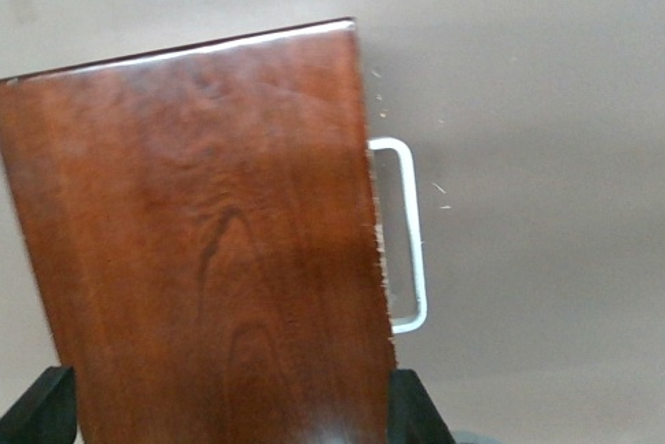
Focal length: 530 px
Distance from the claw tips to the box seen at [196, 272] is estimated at 22.4 centimetres.
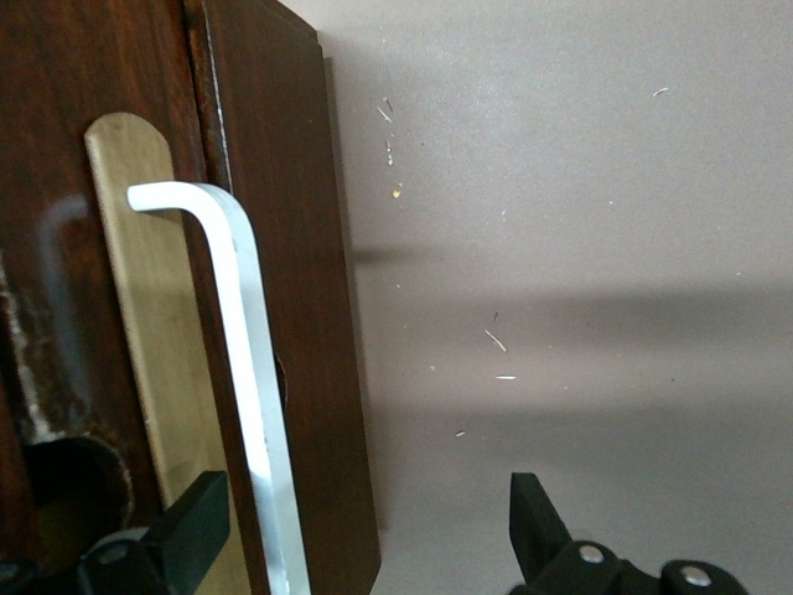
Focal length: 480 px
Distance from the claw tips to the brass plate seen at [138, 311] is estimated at 9.2 centimetres.
